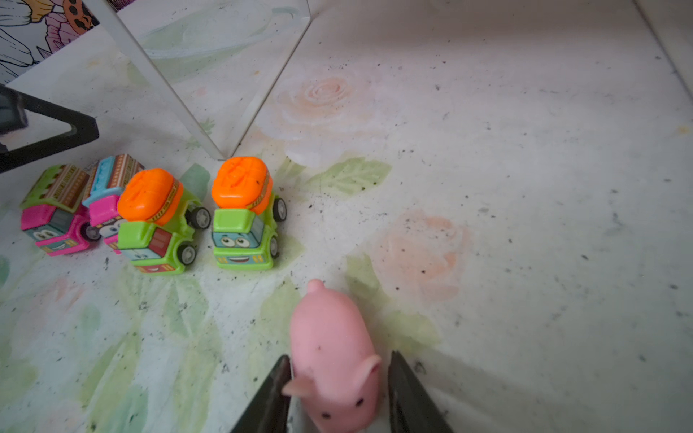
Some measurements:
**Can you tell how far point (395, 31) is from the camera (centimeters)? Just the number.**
22.7

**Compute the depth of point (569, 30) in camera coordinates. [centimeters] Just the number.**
17.9

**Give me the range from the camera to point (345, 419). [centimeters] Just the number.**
7.7

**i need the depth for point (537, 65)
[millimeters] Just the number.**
168

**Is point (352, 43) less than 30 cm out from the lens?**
yes

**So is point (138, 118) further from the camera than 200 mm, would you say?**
yes

